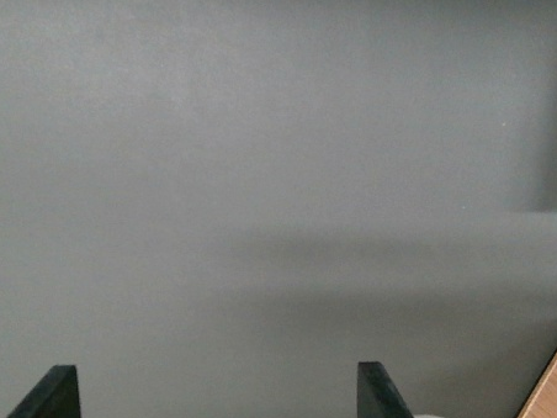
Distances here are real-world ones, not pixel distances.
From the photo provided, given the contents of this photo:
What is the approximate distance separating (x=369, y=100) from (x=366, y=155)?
64 mm

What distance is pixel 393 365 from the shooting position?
0.633m

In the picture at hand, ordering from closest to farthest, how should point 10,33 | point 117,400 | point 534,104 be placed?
point 10,33 → point 534,104 → point 117,400

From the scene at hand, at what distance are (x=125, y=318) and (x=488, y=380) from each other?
47.9 centimetres

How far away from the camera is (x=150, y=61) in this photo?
0.537 meters

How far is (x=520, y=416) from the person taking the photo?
628 millimetres

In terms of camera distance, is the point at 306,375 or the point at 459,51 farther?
the point at 306,375

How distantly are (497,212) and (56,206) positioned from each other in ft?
1.748

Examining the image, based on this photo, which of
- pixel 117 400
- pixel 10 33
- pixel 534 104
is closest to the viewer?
pixel 10 33

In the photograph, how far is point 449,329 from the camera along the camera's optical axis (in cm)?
61.9

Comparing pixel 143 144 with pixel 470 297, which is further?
pixel 470 297

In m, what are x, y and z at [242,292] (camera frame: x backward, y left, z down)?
(-0.595, 0.046, 0.105)

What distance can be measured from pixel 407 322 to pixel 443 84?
293 millimetres

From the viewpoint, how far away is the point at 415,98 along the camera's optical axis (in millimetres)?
561

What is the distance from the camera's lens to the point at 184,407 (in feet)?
2.043

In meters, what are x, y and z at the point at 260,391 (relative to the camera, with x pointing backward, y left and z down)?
(-0.623, 0.024, 0.239)

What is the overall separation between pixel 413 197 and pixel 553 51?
0.224m

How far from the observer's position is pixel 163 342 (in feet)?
1.979

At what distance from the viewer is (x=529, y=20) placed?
55.2cm

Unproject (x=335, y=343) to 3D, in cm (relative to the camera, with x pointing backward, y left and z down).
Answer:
(-61.6, -7.3, 17.2)

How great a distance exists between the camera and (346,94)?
1.828 ft

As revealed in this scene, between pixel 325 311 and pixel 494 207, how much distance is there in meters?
0.239

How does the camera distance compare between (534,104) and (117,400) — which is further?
(117,400)
